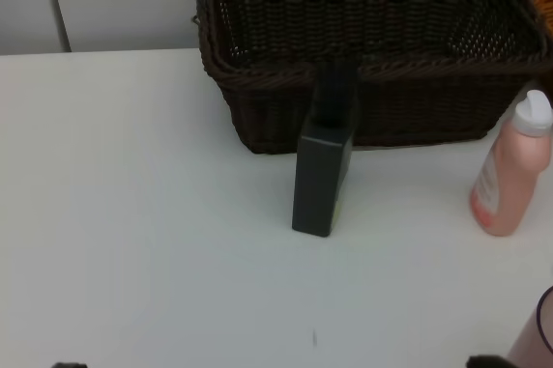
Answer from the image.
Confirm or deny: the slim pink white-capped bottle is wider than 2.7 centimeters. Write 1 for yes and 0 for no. 1
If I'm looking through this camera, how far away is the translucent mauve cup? 32.9 centimeters
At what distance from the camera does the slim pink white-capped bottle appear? 42.5 centimeters
